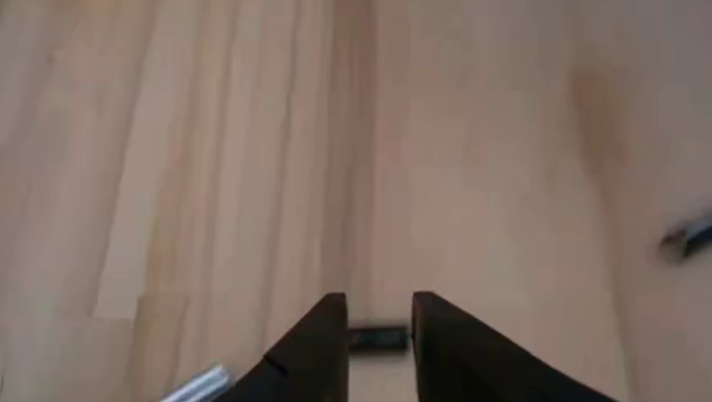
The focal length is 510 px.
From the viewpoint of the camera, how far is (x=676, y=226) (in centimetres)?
24.7

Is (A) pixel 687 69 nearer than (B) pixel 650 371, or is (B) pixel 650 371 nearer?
(B) pixel 650 371

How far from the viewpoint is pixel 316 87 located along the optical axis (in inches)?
11.68

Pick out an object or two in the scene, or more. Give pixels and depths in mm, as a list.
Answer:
- small dark battery (378,339): 222 mm

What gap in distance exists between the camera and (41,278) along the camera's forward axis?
25.2 cm

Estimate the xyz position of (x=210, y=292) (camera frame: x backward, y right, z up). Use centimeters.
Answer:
(-24.4, -7.1, -4.5)

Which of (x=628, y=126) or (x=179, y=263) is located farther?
(x=628, y=126)

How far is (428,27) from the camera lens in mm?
312

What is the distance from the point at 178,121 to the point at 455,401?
0.835ft

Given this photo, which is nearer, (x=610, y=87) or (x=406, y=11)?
(x=610, y=87)

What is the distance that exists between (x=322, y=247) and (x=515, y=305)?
0.095 m

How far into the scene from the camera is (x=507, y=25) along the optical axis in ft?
1.018

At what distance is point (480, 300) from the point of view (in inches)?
9.28

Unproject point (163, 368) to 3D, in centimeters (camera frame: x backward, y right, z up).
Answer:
(-22.9, -8.9, -7.8)

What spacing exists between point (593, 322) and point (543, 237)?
45 mm

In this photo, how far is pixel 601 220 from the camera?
251 mm

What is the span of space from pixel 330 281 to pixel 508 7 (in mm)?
202

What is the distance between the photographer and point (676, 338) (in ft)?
0.735
